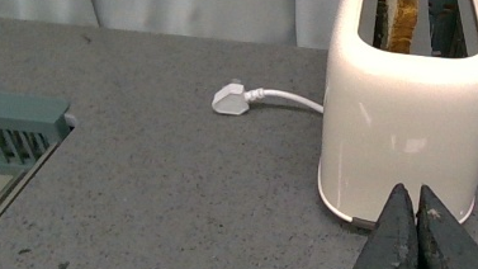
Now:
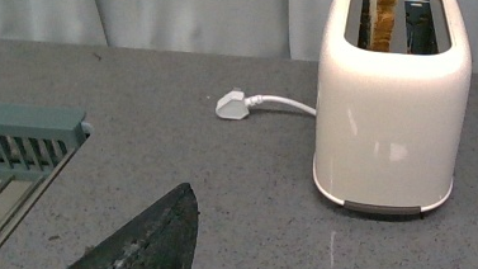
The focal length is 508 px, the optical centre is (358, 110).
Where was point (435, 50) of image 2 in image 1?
[463, 50]
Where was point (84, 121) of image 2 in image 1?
[67, 112]
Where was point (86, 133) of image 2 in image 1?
[70, 126]
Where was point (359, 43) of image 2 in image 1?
[374, 39]
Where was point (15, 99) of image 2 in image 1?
out of view
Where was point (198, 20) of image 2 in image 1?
[197, 2]
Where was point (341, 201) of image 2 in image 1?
[349, 217]
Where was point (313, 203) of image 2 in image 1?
[317, 217]
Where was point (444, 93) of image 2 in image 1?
[473, 102]
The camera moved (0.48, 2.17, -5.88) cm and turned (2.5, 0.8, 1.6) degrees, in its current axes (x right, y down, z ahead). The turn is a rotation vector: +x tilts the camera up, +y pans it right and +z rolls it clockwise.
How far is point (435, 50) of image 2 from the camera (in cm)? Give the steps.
Same point in image 1: (463, 50)
Lens distortion: small
Without the rotation = (463, 50) rotated by (-2.5, -0.8, -1.6) degrees = (454, 70)
Disparity in y = 70 - 50 = 20 px
Pixels from centre = 70 - 110 = -40 px
Depth = (focal length × move down - pixels from centre × move ahead) / disparity = (508 × 2.17 - (-40) × (-5.88)) / 20 = (1102.36 - 235.2) / 20 = 867.16 / 20 = 43.4 cm
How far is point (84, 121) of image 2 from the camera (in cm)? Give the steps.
Same point in image 1: (67, 112)
Lens distortion: small
Without the rotation = (67, 112) rotated by (-2.5, -0.8, -1.6) degrees = (58, 143)
Disparity in x = 58 - 84 = -26 px
Pixels from centre = 58 - 358 = -300 px
Depth = (focal length × move right - pixels from centre × move ahead) / disparity = (508 × 0.48 - (-300) × (-5.88)) / (-26) = (243.84 - 1764) / (-26) = -1520.16 / (-26) = 58.5 cm
